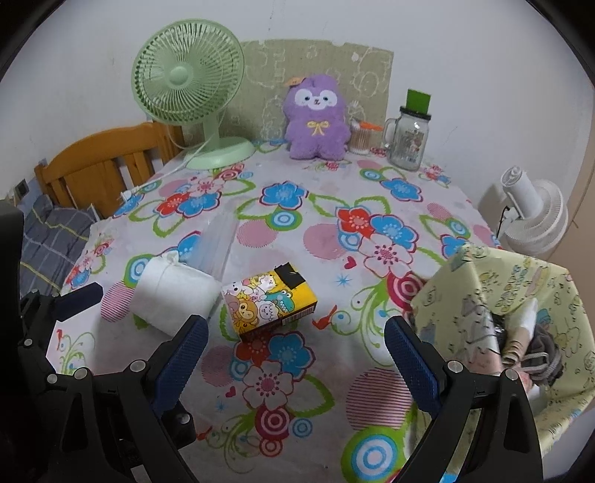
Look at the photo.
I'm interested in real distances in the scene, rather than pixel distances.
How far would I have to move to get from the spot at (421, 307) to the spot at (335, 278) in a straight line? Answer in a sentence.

The distance from the spot at (421, 307) to the spot at (335, 278) is 9.6 cm.

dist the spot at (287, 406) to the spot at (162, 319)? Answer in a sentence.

The spot at (287, 406) and the spot at (162, 319) are 13.5 cm apart.

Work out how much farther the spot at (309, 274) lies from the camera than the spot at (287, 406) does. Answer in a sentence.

Relative to the camera, the spot at (309, 274) is deeper than the spot at (287, 406) by 9.3 cm.

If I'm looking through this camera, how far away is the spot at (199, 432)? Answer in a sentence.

The spot at (199, 432) lies at roughly 12.8 cm from the camera.

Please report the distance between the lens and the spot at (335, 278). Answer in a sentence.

The camera is separated from the spot at (335, 278) by 24.0 cm.

